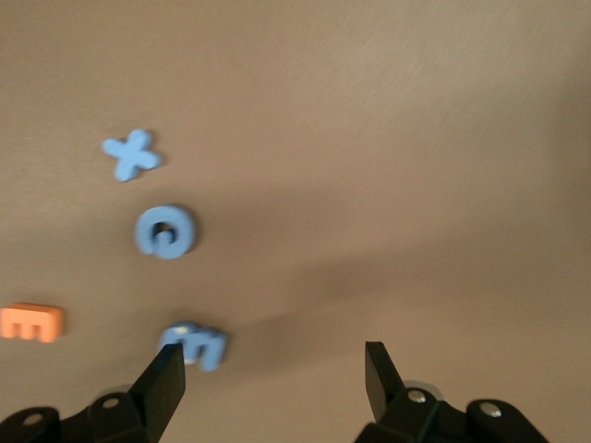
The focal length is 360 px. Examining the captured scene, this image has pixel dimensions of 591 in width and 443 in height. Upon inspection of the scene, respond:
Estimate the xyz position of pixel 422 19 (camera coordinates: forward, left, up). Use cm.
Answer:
(19.2, -6.8, 11.1)

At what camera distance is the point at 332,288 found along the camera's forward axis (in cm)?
22.2

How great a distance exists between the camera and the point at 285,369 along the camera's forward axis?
234 mm

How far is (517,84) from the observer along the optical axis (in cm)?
20.0

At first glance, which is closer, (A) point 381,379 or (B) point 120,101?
(A) point 381,379

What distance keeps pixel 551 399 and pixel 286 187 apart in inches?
8.99

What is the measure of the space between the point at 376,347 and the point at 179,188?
0.14m

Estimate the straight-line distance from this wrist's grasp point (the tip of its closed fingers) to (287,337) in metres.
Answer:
0.07

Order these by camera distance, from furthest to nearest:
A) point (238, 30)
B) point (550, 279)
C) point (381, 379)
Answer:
point (550, 279) > point (238, 30) > point (381, 379)

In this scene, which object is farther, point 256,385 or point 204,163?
point 256,385

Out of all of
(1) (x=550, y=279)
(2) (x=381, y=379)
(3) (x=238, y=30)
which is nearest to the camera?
(2) (x=381, y=379)

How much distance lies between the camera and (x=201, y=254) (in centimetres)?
21.7

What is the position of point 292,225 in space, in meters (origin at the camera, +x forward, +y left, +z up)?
(0.214, 0.003, -0.002)

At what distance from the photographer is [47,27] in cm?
19.1

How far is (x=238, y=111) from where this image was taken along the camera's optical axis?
20.1 cm

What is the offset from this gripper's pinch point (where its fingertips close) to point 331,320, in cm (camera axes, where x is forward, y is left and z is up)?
(6.3, -3.3, -0.2)

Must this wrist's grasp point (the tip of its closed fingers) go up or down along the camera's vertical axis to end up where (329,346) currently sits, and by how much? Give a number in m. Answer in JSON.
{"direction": "down", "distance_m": 0.020}

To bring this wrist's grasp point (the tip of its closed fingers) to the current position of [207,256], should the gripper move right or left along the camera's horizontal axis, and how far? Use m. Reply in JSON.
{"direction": "left", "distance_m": 0.044}

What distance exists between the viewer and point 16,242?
0.706 feet

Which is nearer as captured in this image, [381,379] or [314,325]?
[381,379]

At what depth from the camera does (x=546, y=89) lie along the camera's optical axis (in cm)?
20.1

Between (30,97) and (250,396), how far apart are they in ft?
0.74

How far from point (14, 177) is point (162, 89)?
10.3cm

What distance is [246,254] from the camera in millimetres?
217

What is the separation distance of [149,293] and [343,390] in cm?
14.2

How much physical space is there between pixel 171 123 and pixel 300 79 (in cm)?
7.7

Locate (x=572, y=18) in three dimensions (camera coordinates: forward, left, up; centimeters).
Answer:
(19.4, -14.9, 11.1)
